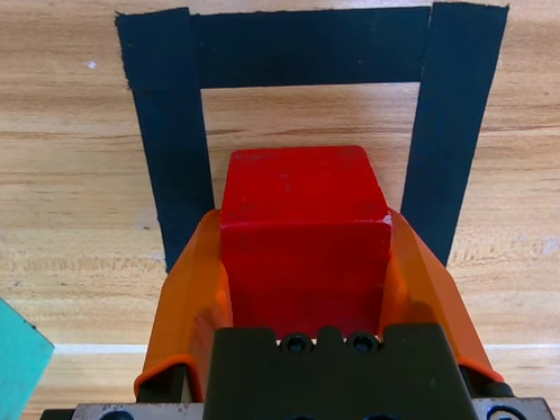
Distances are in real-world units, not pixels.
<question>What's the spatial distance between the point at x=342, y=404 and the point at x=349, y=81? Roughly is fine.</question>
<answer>about 9 centimetres</answer>
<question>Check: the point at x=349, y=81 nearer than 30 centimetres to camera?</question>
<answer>yes</answer>
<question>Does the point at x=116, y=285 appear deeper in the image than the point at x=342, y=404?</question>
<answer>yes</answer>
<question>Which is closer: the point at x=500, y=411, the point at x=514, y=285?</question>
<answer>the point at x=500, y=411</answer>
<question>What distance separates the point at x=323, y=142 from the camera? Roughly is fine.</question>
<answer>about 13 centimetres</answer>
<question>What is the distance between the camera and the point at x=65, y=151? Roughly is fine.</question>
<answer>about 14 centimetres</answer>
